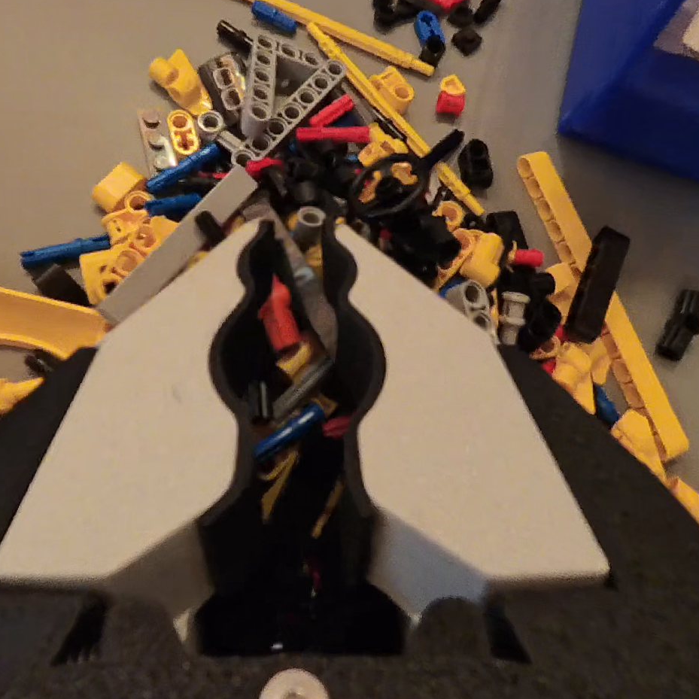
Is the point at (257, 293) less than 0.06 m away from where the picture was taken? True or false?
False
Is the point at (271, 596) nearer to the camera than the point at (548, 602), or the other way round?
The point at (548, 602)
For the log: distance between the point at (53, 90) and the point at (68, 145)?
Approximately 0.020 m
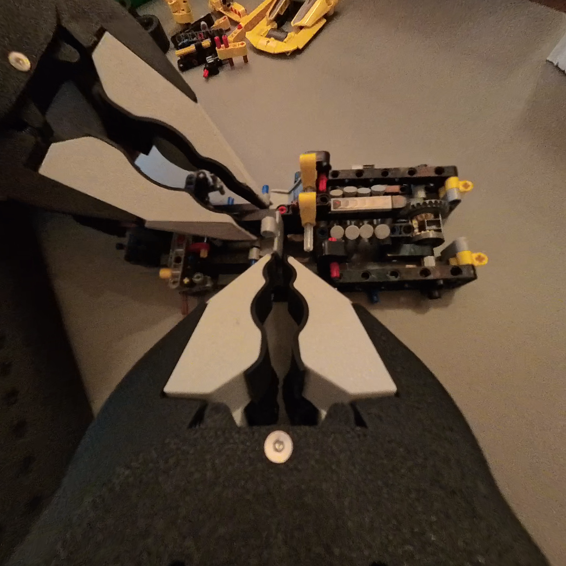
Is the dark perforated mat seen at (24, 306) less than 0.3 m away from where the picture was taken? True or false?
True
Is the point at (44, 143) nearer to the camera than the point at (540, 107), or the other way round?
The point at (44, 143)
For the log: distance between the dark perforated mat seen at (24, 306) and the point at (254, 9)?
Approximately 0.397 m
